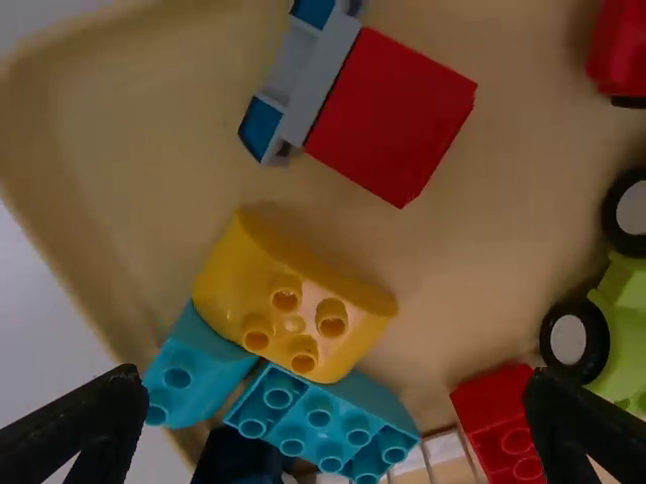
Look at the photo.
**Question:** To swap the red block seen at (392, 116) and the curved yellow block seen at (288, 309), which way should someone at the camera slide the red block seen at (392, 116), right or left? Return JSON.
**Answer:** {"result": "left"}

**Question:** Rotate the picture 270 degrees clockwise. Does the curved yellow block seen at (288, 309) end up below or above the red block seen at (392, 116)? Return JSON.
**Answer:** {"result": "below"}

